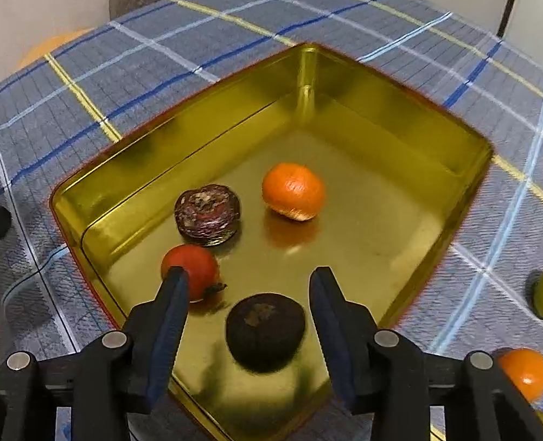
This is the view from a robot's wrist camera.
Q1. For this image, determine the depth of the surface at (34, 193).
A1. Roughly 219 mm.

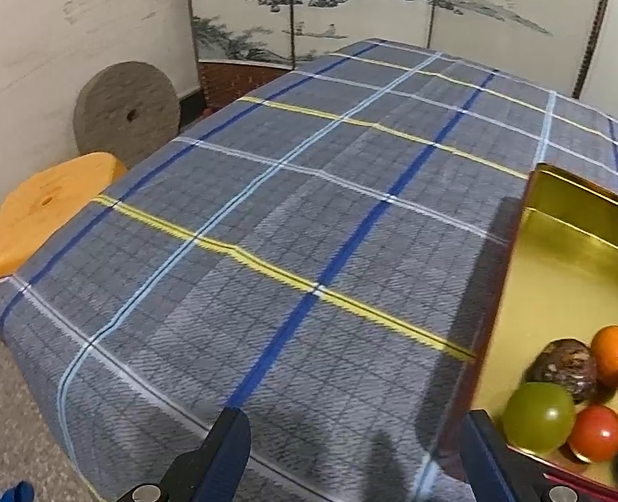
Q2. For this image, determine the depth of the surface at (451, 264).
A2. Roughly 260 mm.

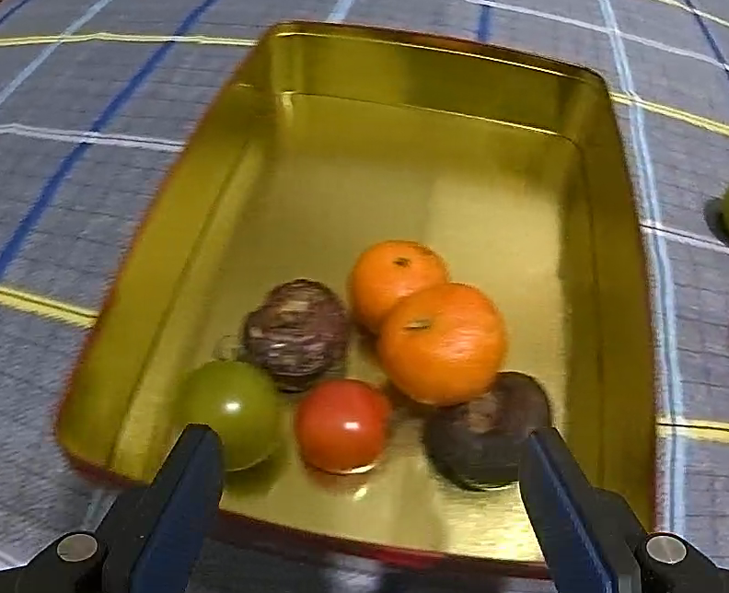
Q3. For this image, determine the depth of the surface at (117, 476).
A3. Roughly 138 mm.

